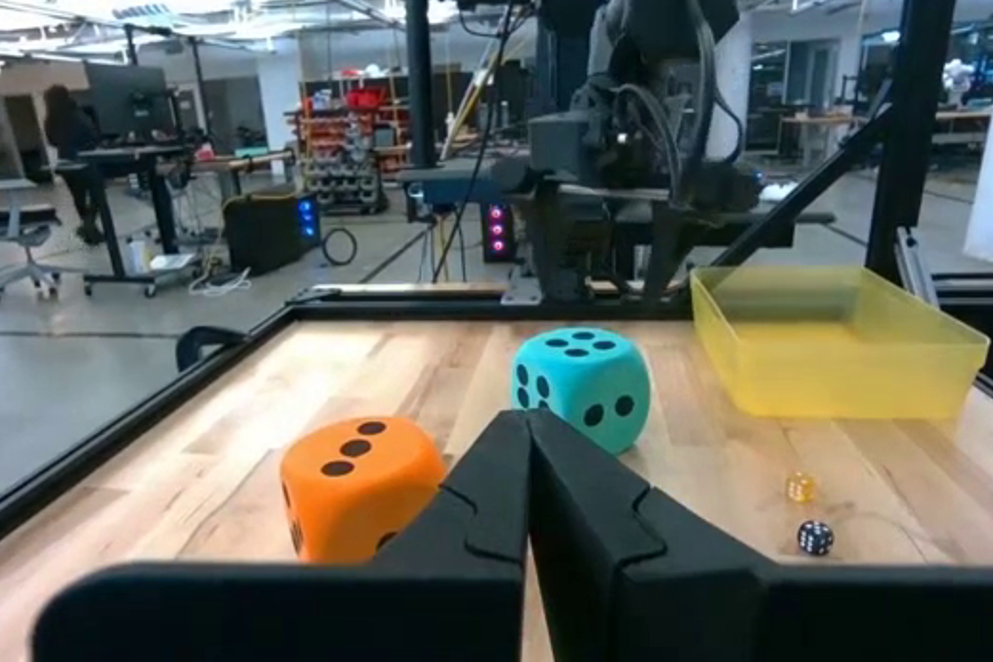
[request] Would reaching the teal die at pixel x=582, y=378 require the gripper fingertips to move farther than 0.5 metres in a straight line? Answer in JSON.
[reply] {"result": false}
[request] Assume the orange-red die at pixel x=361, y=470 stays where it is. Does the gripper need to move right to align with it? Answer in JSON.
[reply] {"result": false}
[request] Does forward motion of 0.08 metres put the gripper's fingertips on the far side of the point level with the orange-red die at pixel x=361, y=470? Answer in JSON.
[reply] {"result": false}
